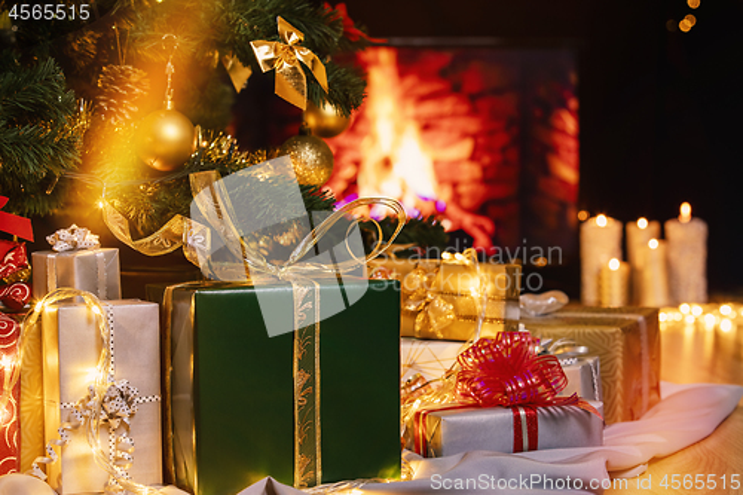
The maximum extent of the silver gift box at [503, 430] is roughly 0.21 m.
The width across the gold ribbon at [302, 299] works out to 0.20 m.
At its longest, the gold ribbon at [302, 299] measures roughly 0.32 m.
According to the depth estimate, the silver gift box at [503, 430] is 1.00 m from the camera.
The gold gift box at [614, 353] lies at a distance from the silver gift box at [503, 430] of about 0.27 m.
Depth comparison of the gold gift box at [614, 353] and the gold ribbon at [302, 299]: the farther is the gold gift box.
